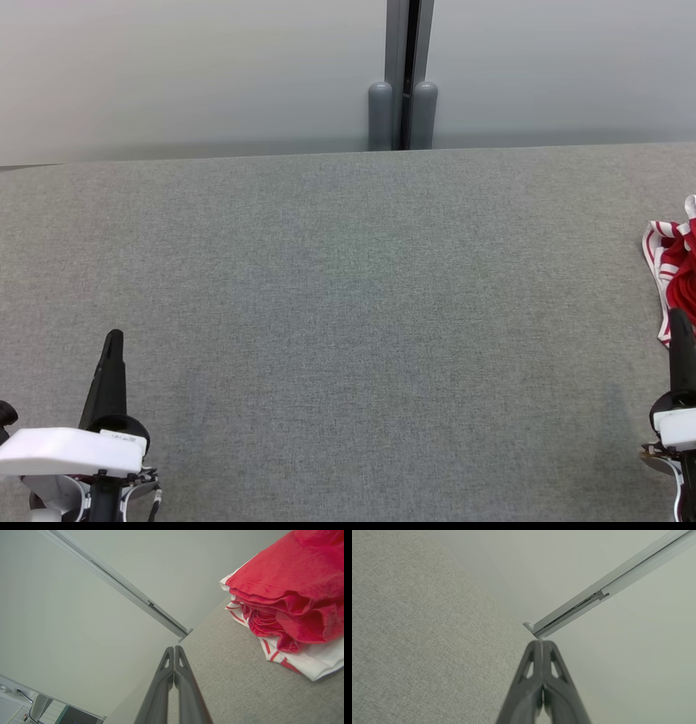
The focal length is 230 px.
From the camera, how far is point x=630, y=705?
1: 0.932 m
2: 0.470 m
1
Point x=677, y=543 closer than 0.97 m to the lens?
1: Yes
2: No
1
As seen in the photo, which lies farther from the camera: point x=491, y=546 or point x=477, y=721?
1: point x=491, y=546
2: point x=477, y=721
1
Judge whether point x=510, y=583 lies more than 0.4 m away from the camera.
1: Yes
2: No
1
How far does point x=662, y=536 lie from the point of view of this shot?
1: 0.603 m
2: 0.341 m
1
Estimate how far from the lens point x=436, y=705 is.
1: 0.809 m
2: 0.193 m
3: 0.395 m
2
